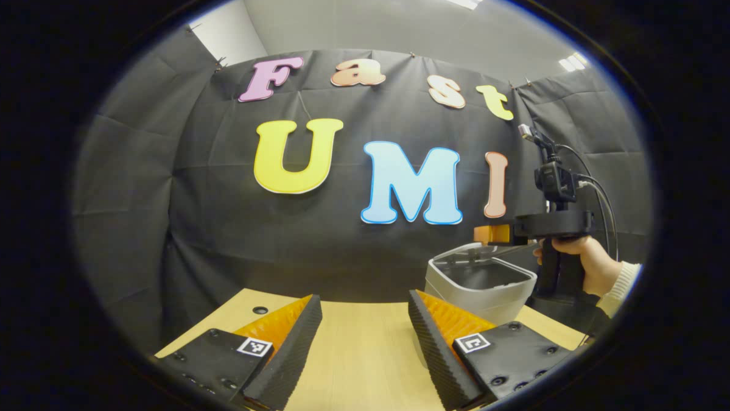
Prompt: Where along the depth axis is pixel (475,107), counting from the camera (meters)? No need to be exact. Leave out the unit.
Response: 0.78

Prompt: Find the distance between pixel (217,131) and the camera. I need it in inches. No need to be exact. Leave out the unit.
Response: 26

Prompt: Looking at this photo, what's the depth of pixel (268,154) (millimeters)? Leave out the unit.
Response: 670

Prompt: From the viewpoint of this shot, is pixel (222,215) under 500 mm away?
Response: No

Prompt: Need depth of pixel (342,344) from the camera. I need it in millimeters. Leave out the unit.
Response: 421

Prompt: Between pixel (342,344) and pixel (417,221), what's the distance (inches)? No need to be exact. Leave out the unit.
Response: 21

